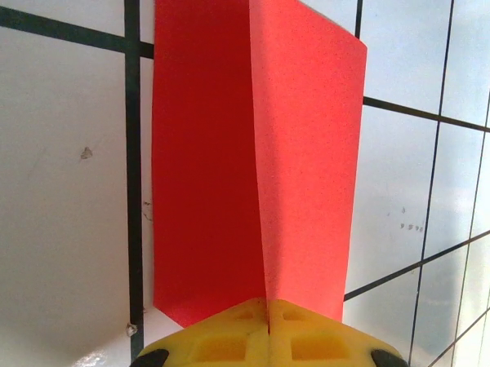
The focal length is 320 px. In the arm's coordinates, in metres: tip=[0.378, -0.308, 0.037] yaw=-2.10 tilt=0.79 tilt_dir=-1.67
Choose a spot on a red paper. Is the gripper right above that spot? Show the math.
Red paper: at (215, 245)
Where the gripper would land: (237, 300)
Offset right in the picture ≈ -0.006 m
Offset up in the picture ≈ 0.020 m
Picture right, in the arm's axes = (cos(yaw), sin(yaw)) = (cos(-2.10), sin(-2.10)) = (-0.505, -0.863)
Picture up, in the arm's axes = (-sin(yaw), cos(yaw)) = (0.863, -0.505)
Move = offset right × picture right + offset up × picture up = -0.006 × (-0.505, -0.863) + 0.020 × (0.863, -0.505) = (0.020, -0.005) m
Target = tip + move = (0.378, -0.308) + (0.020, -0.005) = (0.398, -0.313) m
Length of the move = √(0.020² + (-0.005)²) = 0.021 m
Lined up (within 0.02 m)? 0.021 ≥ 0.02, so no
